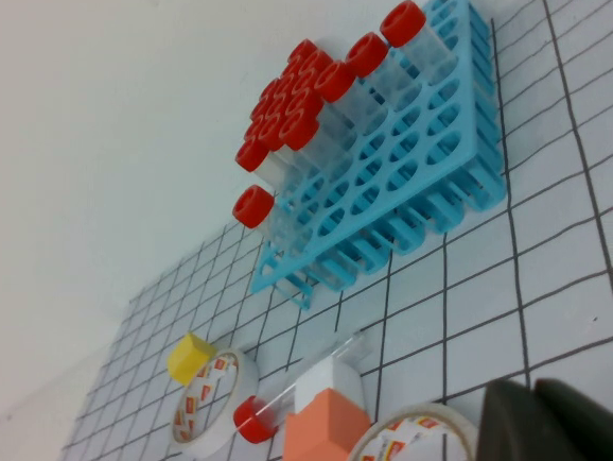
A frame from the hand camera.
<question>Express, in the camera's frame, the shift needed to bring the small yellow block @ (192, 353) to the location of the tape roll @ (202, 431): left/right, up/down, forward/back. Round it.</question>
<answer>Right: 0.01 m, then down: 0.06 m, then back: 0.04 m</answer>
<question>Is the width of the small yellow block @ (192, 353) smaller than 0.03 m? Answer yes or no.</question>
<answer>No</answer>
